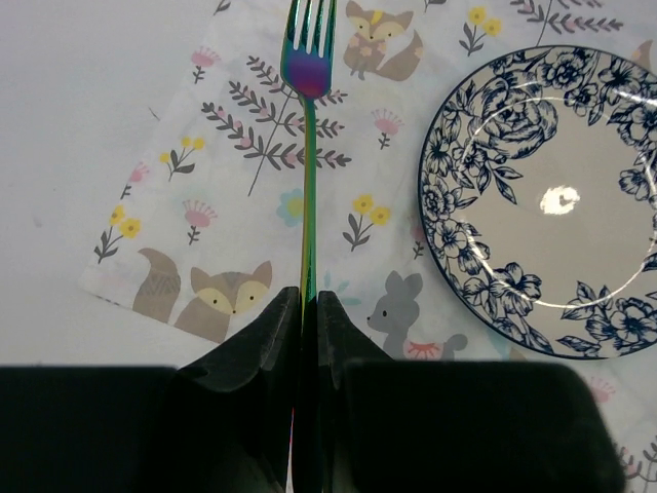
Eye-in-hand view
Query: Estimate depth: the spot at pixel (269, 455). Tell me briefly.
Result: Roughly 8.4 cm from the viewpoint.
Query: Let me check the distance from the spot at pixel (308, 35) to the spot at pixel (195, 335). Answer in a sentence.
Result: I get 19.1 cm.
Query: Is the spot at pixel (285, 435) more distant from the camera than 20 cm? Yes or no?
Result: No
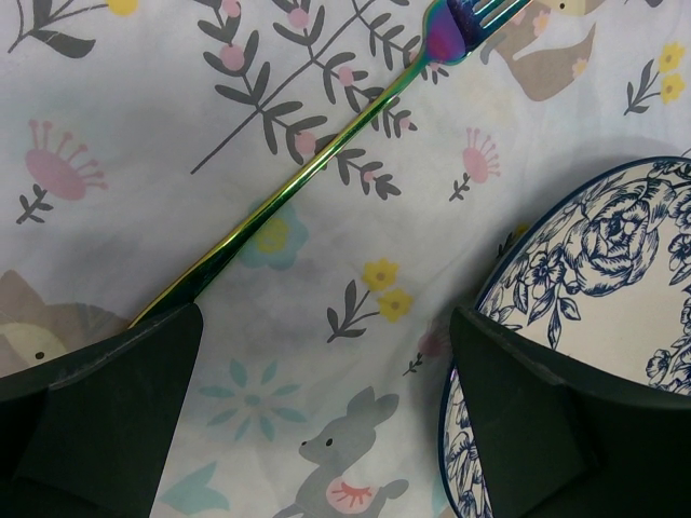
Query: Estimate depth: the spot at pixel (541, 289). Tell me briefly.
Result: Roughly 19.7 cm from the viewpoint.
Query: Let me check the distance from the spot at pixel (436, 188) to the spot at pixel (626, 119). Answer in a sentence.
Result: I get 10.6 cm.
Query: Is the spot at pixel (436, 188) more distant from the camera than 8.2 cm? Yes or no?
Result: Yes
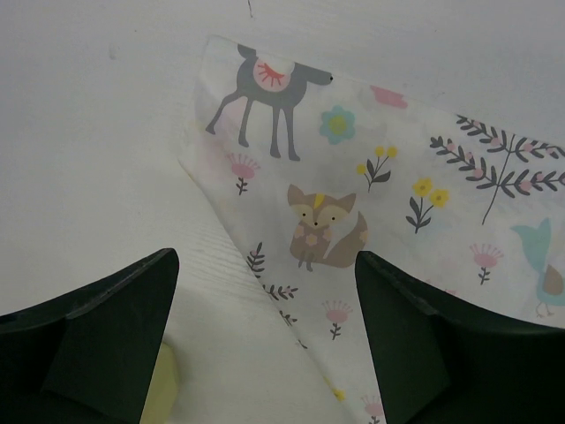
Query: Estimate depth: the spot at pixel (357, 109). Tell me briefly.
Result: Roughly 24.5 cm from the viewpoint.
Query: Let me check the distance from the spot at pixel (339, 297) to the spot at pixel (297, 92). Answer in a sentence.
Result: I get 15.8 cm.
Query: Is the spot at pixel (38, 272) more distant from the camera than 60 cm? Yes or no?
Result: No
